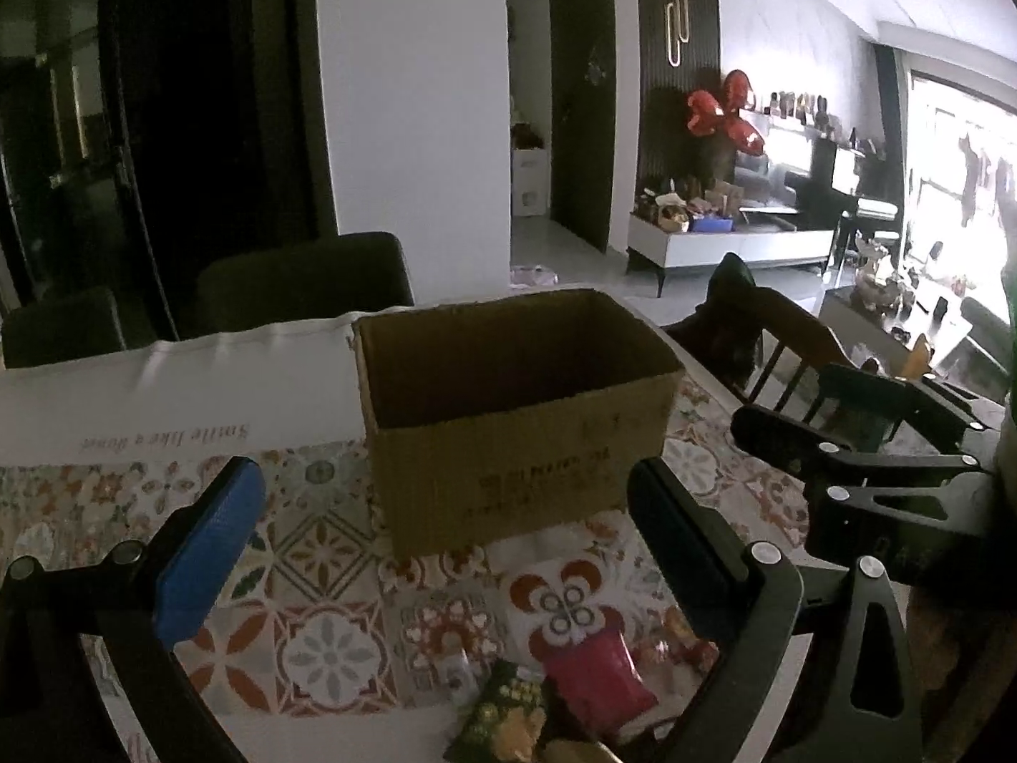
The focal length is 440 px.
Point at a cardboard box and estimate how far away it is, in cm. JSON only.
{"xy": [512, 416], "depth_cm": 26.1}
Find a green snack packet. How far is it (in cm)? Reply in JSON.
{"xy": [504, 700], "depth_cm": 20.7}
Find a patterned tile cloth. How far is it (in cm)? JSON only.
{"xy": [317, 623], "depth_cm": 27.6}
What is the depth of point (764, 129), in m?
2.181
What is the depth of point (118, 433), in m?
0.457
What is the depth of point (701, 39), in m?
1.886
